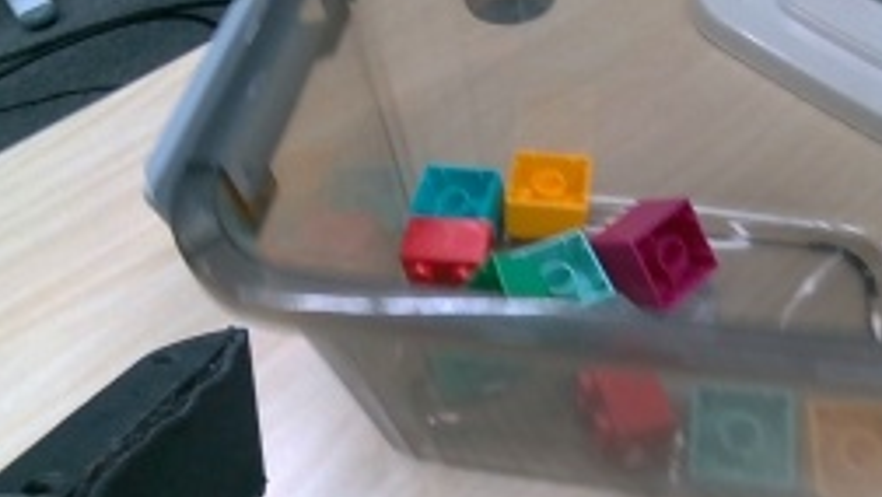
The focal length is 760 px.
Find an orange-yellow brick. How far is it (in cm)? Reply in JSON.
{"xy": [547, 197], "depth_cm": 30.0}
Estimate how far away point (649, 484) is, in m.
0.260
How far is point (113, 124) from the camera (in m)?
0.371
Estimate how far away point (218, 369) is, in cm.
8.5
